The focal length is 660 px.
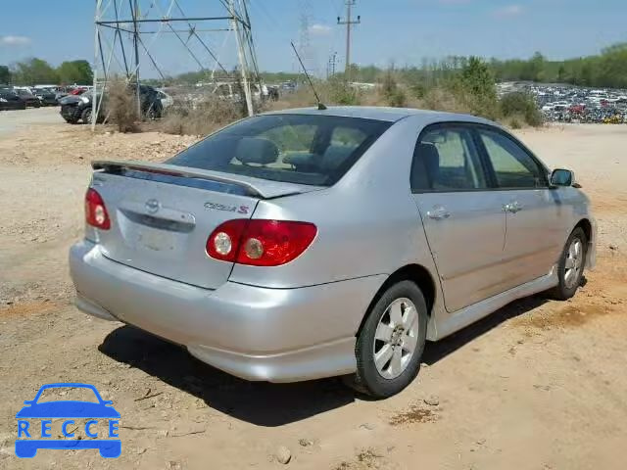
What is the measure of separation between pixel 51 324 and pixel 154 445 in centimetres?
197

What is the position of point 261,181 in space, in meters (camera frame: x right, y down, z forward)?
(-0.28, -0.29, 3.54)

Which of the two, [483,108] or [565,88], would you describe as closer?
[483,108]

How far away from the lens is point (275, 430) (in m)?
3.48

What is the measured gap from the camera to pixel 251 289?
316 cm

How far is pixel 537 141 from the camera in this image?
2552cm

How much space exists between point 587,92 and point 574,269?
6819cm

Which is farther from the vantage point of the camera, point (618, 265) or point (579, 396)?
point (618, 265)

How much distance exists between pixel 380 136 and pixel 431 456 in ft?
5.95

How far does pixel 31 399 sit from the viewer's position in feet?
12.0

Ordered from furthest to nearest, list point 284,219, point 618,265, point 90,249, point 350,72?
point 350,72 > point 618,265 > point 90,249 > point 284,219

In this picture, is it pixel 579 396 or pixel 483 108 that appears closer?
pixel 579 396

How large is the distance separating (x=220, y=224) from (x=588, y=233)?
415 cm

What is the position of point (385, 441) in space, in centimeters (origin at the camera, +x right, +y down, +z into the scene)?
(37, 106, 341)

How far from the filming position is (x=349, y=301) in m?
3.40

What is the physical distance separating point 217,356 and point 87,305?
1121 mm

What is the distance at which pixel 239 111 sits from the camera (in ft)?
76.5

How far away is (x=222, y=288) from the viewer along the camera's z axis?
3219 mm

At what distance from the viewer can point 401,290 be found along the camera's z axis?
3.77m

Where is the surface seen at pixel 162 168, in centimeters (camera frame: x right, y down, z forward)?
(-84, -37, 368)

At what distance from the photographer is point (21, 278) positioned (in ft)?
19.4

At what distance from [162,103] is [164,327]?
23.8m

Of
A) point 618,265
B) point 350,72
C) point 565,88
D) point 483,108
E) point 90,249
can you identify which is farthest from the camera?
point 565,88
